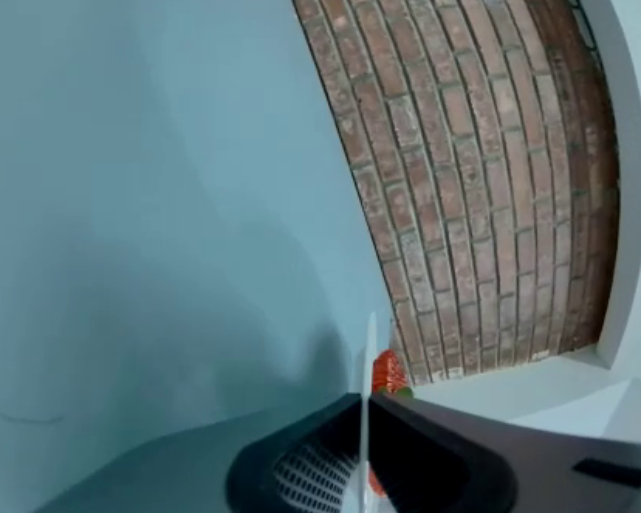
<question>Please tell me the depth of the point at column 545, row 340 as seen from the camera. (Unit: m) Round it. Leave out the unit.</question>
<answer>0.48</answer>
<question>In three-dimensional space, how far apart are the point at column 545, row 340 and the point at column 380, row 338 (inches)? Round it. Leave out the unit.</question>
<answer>23</answer>
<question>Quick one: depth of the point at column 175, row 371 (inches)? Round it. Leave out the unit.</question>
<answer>3</answer>
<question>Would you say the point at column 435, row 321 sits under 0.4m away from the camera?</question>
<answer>No.</answer>
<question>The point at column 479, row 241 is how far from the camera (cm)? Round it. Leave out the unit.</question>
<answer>46</answer>
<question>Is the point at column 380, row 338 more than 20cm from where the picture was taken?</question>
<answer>Yes.</answer>
